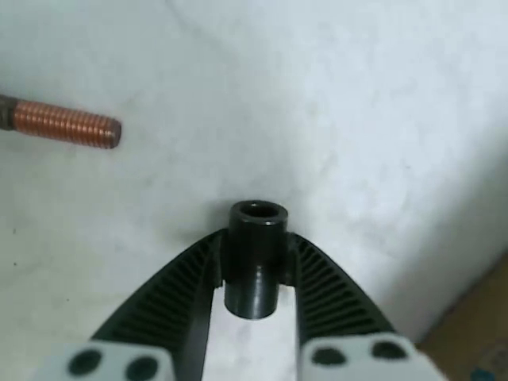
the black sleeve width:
2.1cm
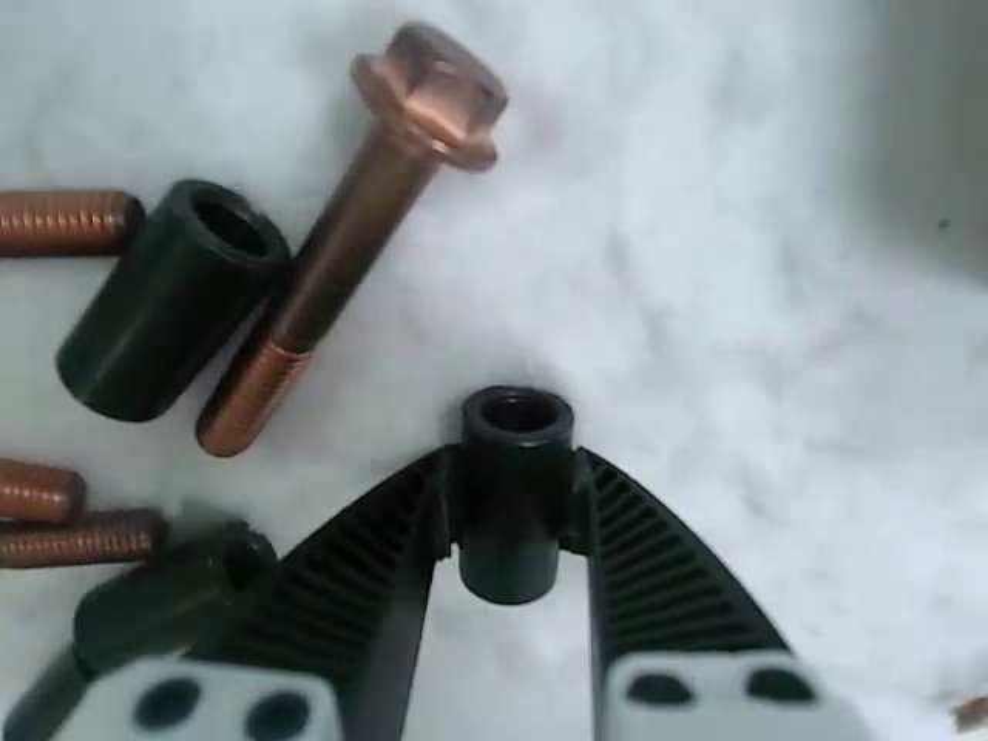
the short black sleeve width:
1.9cm
